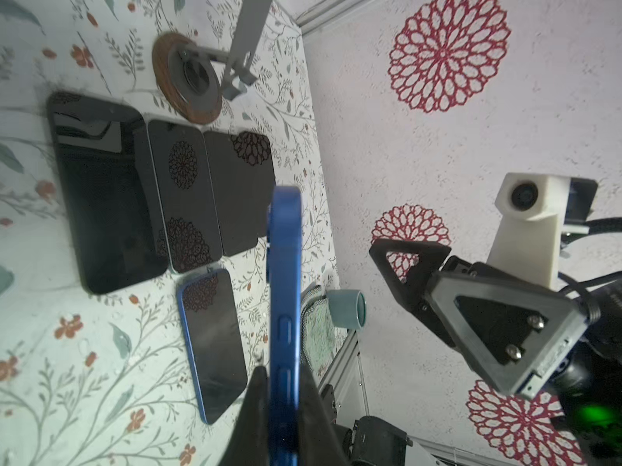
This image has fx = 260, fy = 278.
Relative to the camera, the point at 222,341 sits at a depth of 11.5 in.
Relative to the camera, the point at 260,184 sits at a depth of 15.3 in.
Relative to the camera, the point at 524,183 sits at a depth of 8.3 in.
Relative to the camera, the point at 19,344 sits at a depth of 5.8 in.
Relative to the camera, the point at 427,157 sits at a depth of 23.9 in.
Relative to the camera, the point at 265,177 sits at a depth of 15.8 in.
